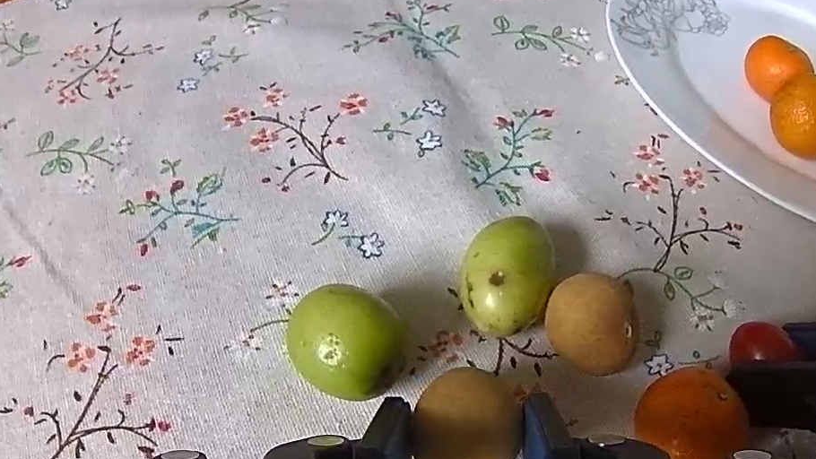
If motion from the small tan fruit @ (468,414)'s position to the green fruit @ (343,333)'s position continued one more equal step, would it end up to the left or right of the green fruit @ (343,333)? Return JSON.
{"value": "left"}
To put the green fruit @ (343,333) on the opposite side of the small tan fruit @ (468,414) in the camera's view, should it be moved right or left? Return JSON.
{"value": "right"}
